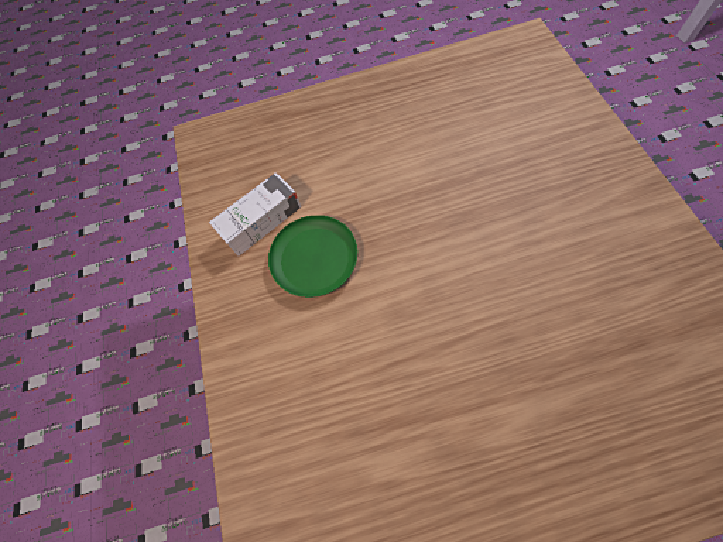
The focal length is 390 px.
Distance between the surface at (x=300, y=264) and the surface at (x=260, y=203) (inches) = 5.5
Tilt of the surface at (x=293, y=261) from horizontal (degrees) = 0
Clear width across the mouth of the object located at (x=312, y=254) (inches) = 6.6
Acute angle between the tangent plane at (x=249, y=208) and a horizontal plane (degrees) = 0
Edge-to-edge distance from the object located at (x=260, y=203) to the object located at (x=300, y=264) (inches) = 1.0
